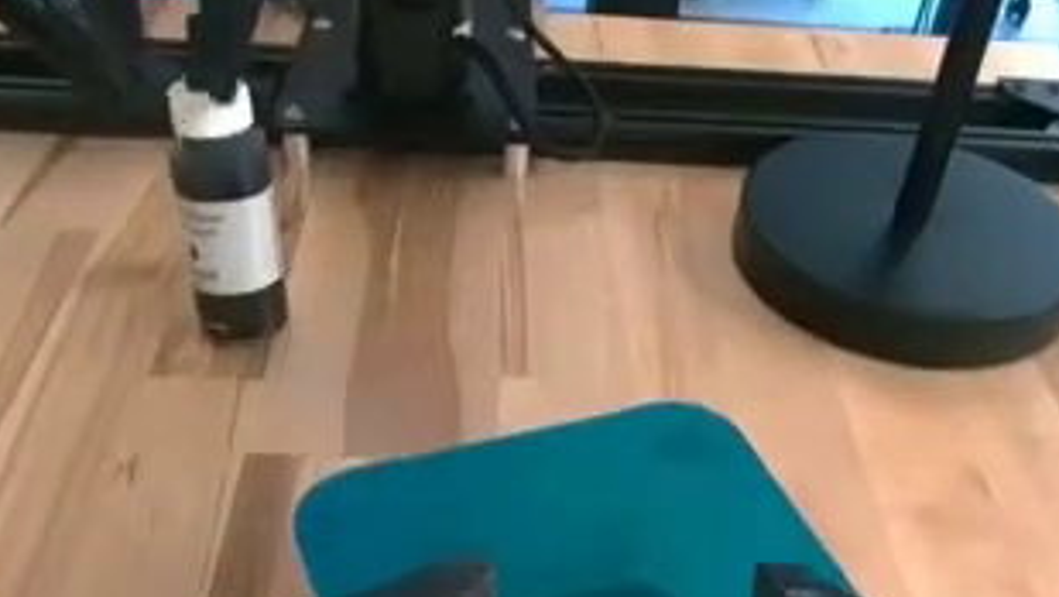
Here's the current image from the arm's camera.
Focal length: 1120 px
Prompt: what length is the dark bottle @ (217, 166)
Answer in a sentence.
Response: That's around 9.1 centimetres.

Prompt: Determine the physical width of the dark bottle @ (217, 166). Tell me briefly.
Response: Roughly 3.1 centimetres.

Prompt: What depth does the camera see the dark bottle @ (217, 166) at? Answer in a sentence.
Response: I'd estimate 38.1 centimetres.

